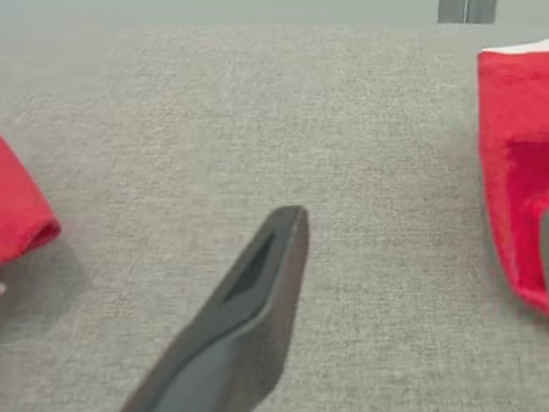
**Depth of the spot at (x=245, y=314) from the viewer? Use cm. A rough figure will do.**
8 centimetres

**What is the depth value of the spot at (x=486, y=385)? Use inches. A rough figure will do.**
7 inches

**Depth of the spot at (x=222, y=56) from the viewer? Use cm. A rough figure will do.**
37 centimetres

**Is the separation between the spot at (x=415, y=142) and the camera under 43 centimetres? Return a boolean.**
True

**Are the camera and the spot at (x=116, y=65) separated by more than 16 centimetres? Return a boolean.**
True

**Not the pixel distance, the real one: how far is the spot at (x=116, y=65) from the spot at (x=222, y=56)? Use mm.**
61 millimetres

